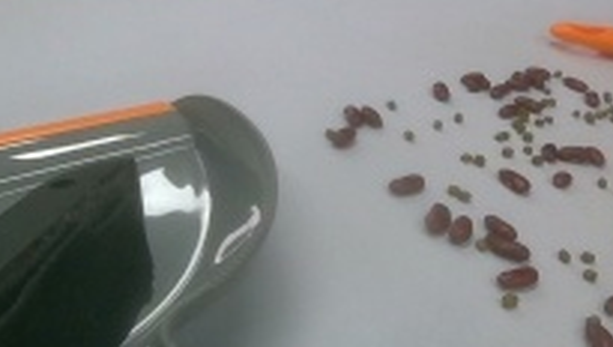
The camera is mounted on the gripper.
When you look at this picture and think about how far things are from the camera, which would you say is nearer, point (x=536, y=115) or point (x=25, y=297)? point (x=25, y=297)
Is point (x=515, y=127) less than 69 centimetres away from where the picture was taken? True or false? true
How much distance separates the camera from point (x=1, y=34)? 35.0 centimetres
